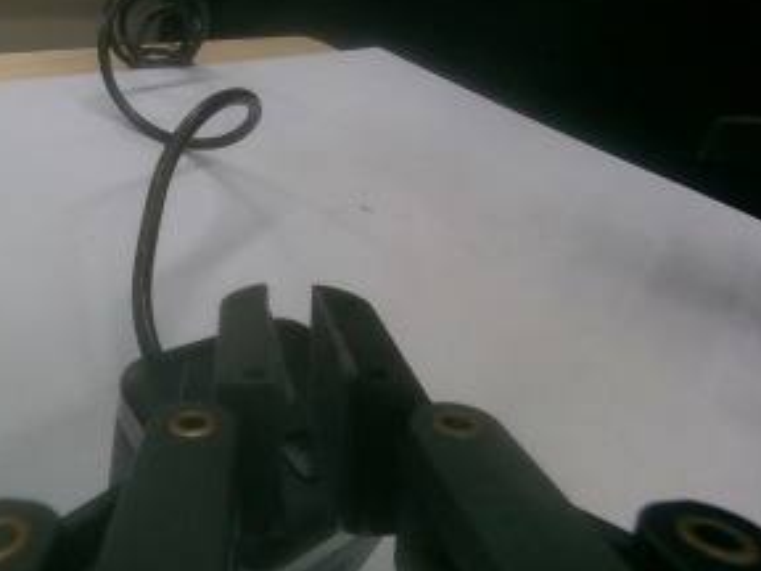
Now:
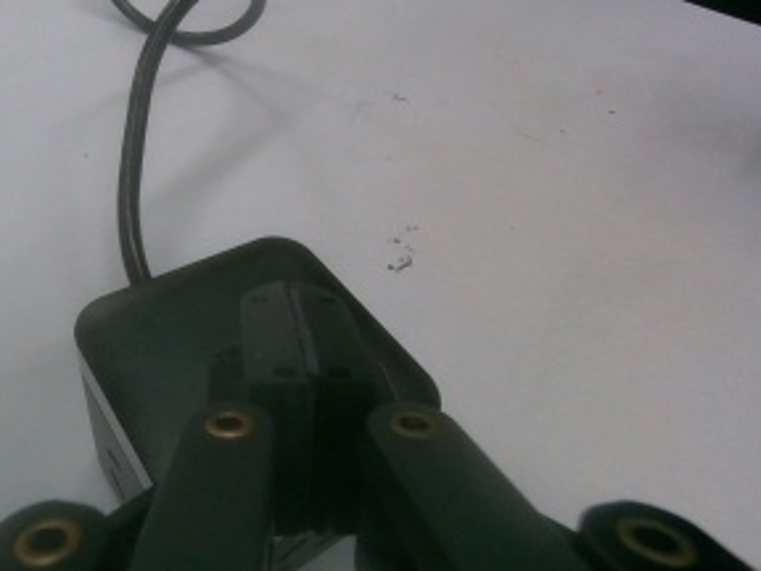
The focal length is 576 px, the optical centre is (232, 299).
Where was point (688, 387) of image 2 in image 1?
[617, 474]
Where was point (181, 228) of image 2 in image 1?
[179, 311]
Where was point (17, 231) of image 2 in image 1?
[28, 302]
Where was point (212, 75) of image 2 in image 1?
[203, 175]
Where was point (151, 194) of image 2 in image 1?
[152, 277]
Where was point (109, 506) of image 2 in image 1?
hidden
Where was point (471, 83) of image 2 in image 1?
[427, 201]
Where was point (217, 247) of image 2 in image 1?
[212, 329]
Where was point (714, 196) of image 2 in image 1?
[629, 313]
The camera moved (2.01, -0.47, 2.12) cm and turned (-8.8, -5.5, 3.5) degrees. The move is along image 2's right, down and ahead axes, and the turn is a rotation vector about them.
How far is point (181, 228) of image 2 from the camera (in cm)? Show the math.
Same point in image 1: (179, 311)
Lens distortion: small
Corrected for the turn = (179, 311) rotated by (8.8, 5.5, -3.5) degrees = (232, 224)
Shift in x = 232 - 181 = 51 px
Pixels from centre = 232 - 232 = 0 px
Depth = (focal length * move right - pixels from centre * move ahead) / shift = (576 * 2.01 - 0 * 2.12) / 51 = (1157.76 - 0) / 51 = 1157.76 / 51 = 22.7 cm
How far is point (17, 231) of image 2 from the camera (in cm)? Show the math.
Same point in image 1: (28, 302)
Lens distortion: small
Corrected for the turn = (28, 302) rotated by (8.8, 5.5, -3.5) degrees = (85, 225)
Shift in x = 85 - 17 = 68 px
Pixels from centre = 85 - 232 = -147 px
Depth = (focal length * move right - pixels from centre * move ahead) / shift = (576 * 2.01 - (-147) * 2.12) / 68 = (1157.76 - (-311.64)) / 68 = 1469.4 / 68 = 21.6 cm
